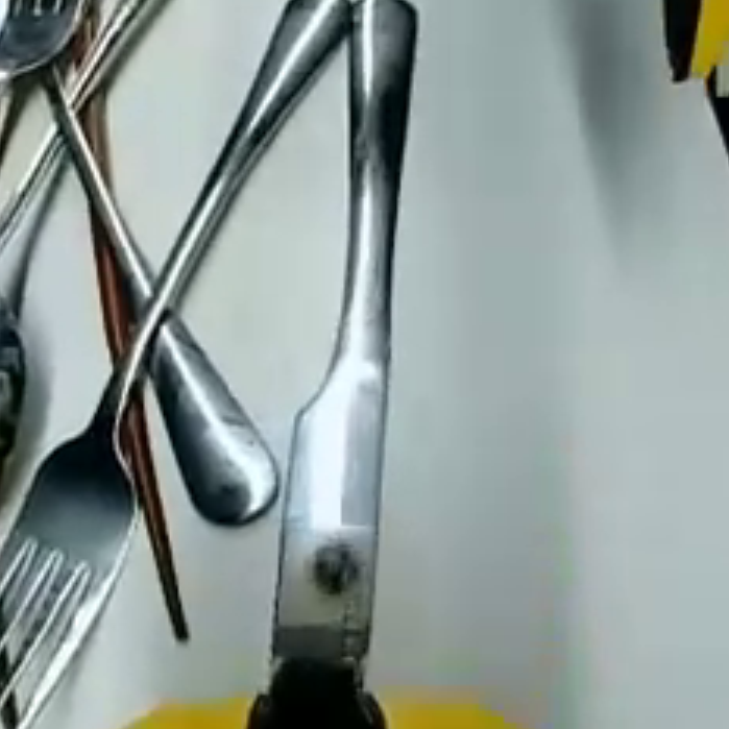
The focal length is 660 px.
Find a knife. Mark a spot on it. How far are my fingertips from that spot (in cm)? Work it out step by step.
Where the fingertips would meet: pixel (274, 670), depth ≈ 12.4 cm
Knife: pixel (308, 711), depth ≈ 12.5 cm
Forward = object depth - fingertip depth = 12.5 - 12.4 = 0.1 cm
Right of the fingertips ≈ 0.7 cm
Down from the fingertips ≈ 1.0 cm
Distance = √(forward² + right² + down²) = √(0.1² + 0.7² + 1.0²) = 1.2 cm
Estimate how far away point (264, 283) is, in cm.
14.7
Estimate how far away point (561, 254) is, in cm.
14.5
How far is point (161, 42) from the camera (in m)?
0.167
